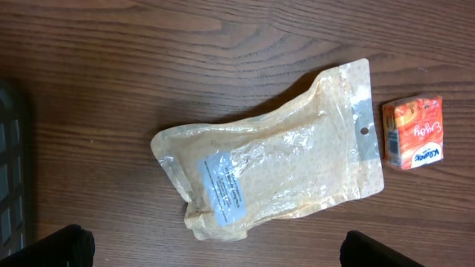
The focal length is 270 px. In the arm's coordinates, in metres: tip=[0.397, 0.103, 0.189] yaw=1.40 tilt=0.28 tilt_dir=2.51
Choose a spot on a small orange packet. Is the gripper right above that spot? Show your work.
Small orange packet: pixel (412, 114)
Going straight down, the gripper lands at: (191, 147)
Error right in the image ≈ 0.234 m
Error up in the image ≈ 0.032 m
Image right, in the arm's axes = (cos(yaw), sin(yaw)) = (cos(1.40), sin(1.40)) = (0.170, 0.985)
Image up, in the arm's axes = (-sin(yaw), cos(yaw)) = (-0.985, 0.170)
Move = error right * image right + error up * image up = 0.234 * (0.170, 0.985) + 0.032 * (-0.985, 0.170) = (0.008, 0.236) m
Goal = tip + move = (0.397, 0.103) + (0.008, 0.236) = (0.405, 0.339) m
Distance to move = sqrt(0.008^2 + 0.236^2) = 0.236 m
Lined up (within 0.02 m)? 0.236 >= 0.02, so no
